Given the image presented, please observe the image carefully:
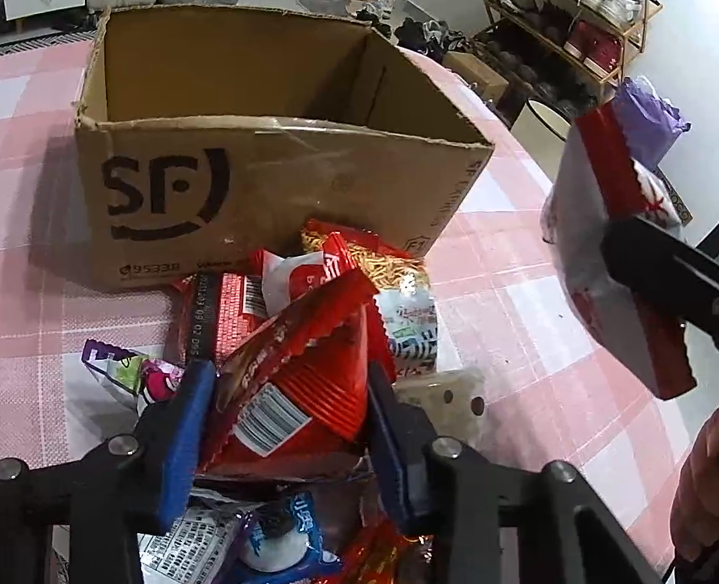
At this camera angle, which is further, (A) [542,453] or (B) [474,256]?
(B) [474,256]

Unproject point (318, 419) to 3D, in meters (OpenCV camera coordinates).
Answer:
(-0.009, 0.031, 0.094)

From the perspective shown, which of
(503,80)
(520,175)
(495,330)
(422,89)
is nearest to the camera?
(422,89)

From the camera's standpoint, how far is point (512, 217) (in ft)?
1.171

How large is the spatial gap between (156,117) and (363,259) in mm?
202

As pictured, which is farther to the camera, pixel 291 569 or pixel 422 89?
pixel 422 89

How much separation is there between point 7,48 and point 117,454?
5.631 ft

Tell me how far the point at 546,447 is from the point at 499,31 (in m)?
1.855

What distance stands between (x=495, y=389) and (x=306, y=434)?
0.606 feet

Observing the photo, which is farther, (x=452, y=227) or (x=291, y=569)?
(x=452, y=227)

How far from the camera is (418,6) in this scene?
6.682ft

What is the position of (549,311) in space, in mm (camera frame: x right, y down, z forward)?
(157, 17, 306)

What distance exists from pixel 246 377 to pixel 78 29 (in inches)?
66.87

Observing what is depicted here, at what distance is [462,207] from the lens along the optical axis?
33.4cm

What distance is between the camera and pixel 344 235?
0.197 m

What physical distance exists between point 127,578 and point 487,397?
23.1cm

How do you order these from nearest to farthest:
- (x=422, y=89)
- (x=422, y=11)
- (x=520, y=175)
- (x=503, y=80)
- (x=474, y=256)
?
(x=422, y=89), (x=474, y=256), (x=520, y=175), (x=503, y=80), (x=422, y=11)

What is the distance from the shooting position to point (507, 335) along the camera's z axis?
0.901 feet

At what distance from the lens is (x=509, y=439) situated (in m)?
0.230

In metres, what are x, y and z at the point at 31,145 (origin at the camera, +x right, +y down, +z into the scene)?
(-0.244, -0.111, 0.215)

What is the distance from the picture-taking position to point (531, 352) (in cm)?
27.4

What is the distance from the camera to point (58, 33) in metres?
0.970

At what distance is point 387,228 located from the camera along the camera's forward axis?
22.0cm
